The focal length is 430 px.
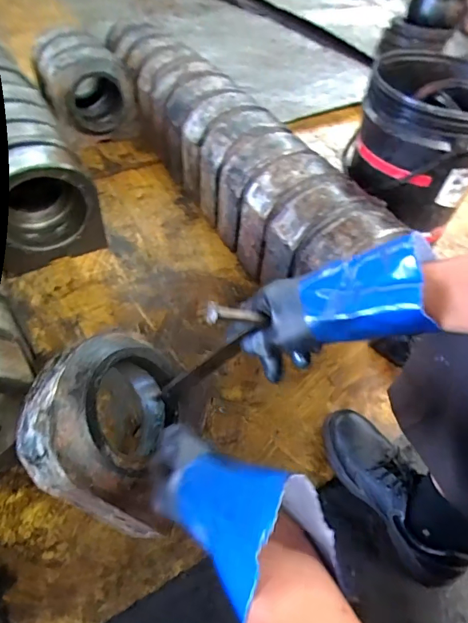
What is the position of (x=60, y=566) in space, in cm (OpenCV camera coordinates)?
(-23.5, 34.6, 58.9)

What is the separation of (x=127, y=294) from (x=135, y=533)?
0.496 meters

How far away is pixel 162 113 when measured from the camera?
3.765 ft

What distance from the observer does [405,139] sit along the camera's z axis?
841 millimetres

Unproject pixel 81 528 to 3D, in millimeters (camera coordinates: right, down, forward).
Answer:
(-218, 310, 622)

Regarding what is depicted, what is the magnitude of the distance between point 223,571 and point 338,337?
211mm

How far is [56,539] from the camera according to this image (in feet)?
2.011

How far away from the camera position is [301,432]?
0.751m

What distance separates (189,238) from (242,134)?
0.270 metres

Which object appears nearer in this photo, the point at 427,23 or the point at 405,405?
the point at 405,405

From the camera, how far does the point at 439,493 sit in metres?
0.576

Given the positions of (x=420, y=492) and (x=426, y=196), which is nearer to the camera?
(x=420, y=492)

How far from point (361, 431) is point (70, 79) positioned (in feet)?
3.787

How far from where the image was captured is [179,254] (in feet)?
3.408

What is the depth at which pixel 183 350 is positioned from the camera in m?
0.835

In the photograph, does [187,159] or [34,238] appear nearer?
[34,238]

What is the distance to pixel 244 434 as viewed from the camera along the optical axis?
737 mm

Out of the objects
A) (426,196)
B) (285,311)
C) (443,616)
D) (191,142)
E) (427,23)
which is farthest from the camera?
(427,23)

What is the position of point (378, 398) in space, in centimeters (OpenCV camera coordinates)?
(26.8, 16.1, 80.5)

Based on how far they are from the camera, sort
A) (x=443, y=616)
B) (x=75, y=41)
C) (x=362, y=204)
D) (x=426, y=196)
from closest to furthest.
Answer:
(x=443, y=616), (x=362, y=204), (x=426, y=196), (x=75, y=41)

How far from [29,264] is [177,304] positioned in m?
0.353

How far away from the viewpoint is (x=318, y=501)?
291 millimetres

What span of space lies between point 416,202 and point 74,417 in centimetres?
80.5
